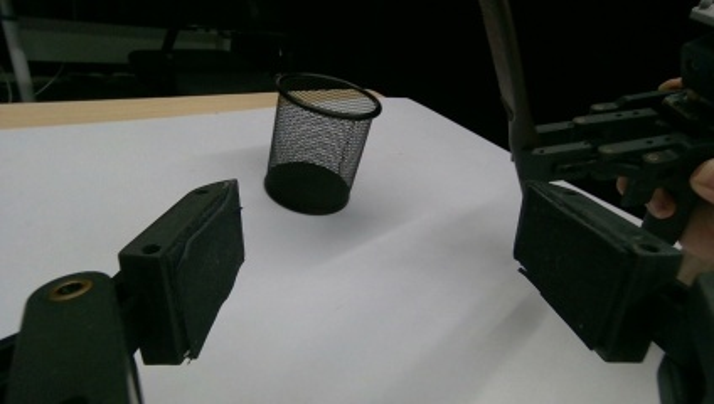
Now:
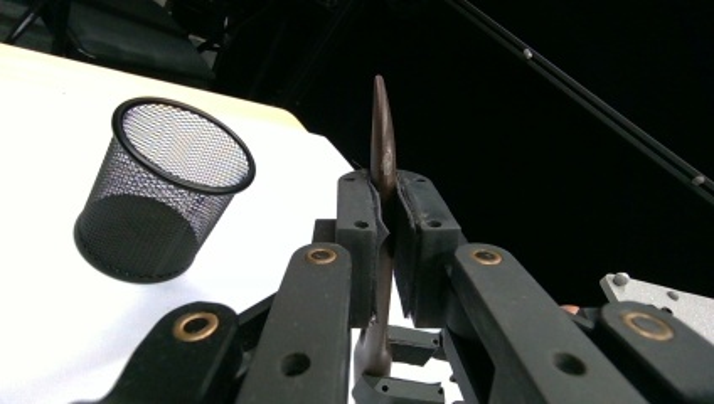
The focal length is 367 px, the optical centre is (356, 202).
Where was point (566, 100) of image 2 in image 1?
out of view
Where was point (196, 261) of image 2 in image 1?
[351, 197]
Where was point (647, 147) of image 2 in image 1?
out of view
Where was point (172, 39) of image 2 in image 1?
[248, 75]
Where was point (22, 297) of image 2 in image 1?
[258, 230]
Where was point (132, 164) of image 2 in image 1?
[300, 113]
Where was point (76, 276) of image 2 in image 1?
[281, 216]
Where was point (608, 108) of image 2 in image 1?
out of view
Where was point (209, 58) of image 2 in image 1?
hidden
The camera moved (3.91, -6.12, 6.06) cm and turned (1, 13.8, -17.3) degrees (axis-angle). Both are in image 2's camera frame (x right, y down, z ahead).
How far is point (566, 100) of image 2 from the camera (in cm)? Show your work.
Match in image 1: out of view, so can't triangulate
Depth by eye ≈ 100.5 cm
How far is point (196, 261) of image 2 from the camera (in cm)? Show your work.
Match in image 1: (351, 197)
Lens distortion: small
Corrected for the turn = (351, 197) rotated by (-1, -13.8, 17.3) degrees = (263, 188)
Parallax in y = 188 - 261 = -73 px
Pixels from centre = 188 - 202 = -14 px
Depth = (focal length * move down - pixels from centre * move ahead) / parallax = (367 * (-6.12) - (-14) * 6.06) / (-73) = (-2246.04 - (-84.84)) / (-73) = -2161.2 / (-73) = 29.6 cm
